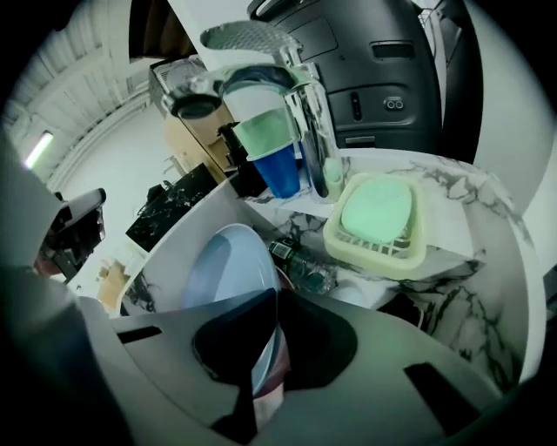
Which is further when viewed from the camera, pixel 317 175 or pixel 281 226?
pixel 281 226

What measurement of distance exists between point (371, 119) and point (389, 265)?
459 millimetres

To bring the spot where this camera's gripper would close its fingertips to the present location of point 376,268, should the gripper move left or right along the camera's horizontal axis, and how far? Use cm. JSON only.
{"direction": "right", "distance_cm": 8.2}

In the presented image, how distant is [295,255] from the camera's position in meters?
0.211

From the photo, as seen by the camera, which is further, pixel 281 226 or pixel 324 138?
pixel 281 226

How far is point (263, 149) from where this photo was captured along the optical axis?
149 millimetres

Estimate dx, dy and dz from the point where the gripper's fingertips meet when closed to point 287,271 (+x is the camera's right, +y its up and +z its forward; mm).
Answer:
(22, -24, 101)

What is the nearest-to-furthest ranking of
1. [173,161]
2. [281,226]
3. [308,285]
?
[308,285], [281,226], [173,161]

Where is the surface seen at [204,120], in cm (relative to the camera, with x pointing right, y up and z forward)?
(-32.1, 45.3, 44.2)

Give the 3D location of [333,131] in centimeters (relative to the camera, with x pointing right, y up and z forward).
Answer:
(5.6, 9.4, 11.1)

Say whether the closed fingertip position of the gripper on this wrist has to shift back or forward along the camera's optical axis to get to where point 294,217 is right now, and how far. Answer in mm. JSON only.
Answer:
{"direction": "forward", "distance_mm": 84}

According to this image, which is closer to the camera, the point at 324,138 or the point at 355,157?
the point at 324,138

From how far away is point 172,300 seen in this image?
21.7 centimetres

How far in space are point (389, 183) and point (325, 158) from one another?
7.6 cm

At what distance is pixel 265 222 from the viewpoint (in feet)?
0.910

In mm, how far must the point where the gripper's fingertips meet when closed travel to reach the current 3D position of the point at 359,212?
102

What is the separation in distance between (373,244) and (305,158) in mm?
116

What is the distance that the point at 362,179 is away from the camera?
14.0cm

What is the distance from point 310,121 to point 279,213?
0.137m

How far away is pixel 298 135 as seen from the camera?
0.124m

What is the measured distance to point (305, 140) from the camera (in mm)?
123

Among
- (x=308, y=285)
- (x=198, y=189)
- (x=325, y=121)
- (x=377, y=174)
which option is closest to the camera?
(x=325, y=121)

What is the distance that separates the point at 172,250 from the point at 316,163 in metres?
0.282

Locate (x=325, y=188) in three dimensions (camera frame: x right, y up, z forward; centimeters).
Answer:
(5.9, 4.4, 15.4)

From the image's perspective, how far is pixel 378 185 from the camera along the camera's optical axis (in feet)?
0.393

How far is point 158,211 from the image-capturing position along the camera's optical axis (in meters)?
0.481

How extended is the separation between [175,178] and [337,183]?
1.201 metres
